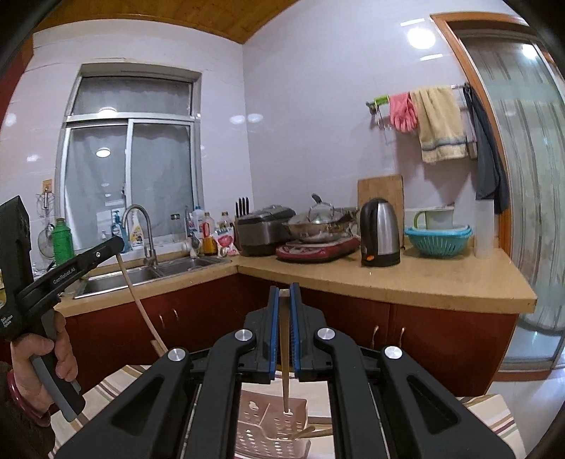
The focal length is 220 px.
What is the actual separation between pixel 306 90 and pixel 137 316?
159.1 cm

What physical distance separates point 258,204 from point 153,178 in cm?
86.7

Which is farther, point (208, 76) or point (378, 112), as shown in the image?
point (208, 76)

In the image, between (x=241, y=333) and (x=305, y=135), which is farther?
(x=305, y=135)

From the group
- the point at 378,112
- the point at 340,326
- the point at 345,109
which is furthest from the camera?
the point at 345,109

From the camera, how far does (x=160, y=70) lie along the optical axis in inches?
44.78

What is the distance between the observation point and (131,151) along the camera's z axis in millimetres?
1176

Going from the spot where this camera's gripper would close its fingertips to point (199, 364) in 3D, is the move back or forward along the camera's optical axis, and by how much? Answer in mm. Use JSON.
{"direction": "back", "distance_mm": 61}

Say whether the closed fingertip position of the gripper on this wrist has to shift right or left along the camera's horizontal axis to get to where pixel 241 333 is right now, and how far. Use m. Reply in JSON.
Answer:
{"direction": "left", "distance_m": 0.018}

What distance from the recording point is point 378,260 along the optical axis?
676 millimetres

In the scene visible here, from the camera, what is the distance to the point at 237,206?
4.438 feet

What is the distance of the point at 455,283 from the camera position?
427 mm

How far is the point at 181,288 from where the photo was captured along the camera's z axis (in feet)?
2.63

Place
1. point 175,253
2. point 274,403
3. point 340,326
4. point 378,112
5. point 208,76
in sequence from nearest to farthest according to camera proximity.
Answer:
point 274,403, point 340,326, point 378,112, point 175,253, point 208,76

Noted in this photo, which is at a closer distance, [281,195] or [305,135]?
[305,135]

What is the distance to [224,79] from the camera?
1.52 meters

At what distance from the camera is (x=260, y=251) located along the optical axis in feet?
3.61

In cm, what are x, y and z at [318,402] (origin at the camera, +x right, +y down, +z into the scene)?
(7.5, 36.3, 37.2)

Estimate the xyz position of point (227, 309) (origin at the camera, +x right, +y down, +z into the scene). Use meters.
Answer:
(-0.267, 0.342, 0.962)

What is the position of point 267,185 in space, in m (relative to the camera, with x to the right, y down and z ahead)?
(-0.131, -0.401, 1.627)

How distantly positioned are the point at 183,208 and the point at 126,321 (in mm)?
995

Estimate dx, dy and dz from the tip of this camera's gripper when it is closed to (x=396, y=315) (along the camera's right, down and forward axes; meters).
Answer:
(0.295, 0.171, 0.367)

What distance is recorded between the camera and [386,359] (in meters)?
0.06

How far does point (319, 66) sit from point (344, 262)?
1266mm

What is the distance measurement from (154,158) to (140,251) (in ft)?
2.30

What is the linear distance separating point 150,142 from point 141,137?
0.09m

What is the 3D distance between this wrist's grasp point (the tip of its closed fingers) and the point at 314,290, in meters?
0.58
